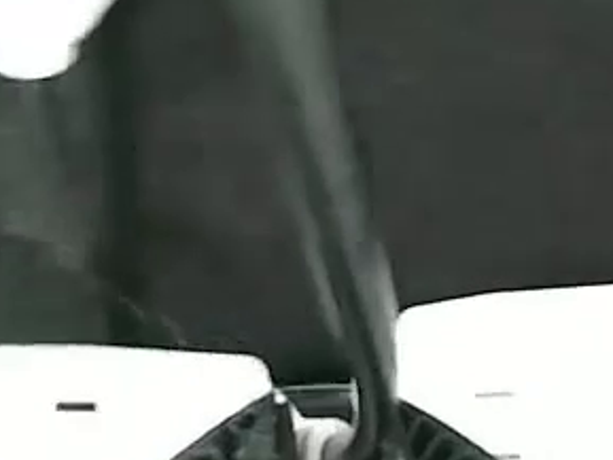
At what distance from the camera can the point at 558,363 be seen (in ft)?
0.498

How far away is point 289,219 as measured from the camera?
159mm

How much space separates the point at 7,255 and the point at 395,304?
0.066 m

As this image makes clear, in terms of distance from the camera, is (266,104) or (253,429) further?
(266,104)

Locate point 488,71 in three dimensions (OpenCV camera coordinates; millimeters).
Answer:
(27, -24, 144)

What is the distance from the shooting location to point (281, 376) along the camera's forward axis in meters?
0.170

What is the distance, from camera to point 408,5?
0.142 meters

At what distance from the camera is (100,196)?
161 mm

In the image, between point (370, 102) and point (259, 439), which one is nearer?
point (259, 439)

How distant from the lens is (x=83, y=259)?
0.546 ft

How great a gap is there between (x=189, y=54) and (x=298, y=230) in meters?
0.032

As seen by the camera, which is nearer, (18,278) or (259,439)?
(259,439)

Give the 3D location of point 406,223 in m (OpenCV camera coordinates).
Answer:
(0.016, -0.001, 0.155)

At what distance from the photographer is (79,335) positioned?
0.567ft

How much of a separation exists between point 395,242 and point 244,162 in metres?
0.028

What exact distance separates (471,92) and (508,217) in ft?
0.070

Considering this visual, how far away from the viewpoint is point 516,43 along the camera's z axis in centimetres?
14.3

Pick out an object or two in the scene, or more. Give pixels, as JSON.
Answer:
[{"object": "black cable", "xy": [261, 56]}, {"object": "white socket", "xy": [71, 448]}]
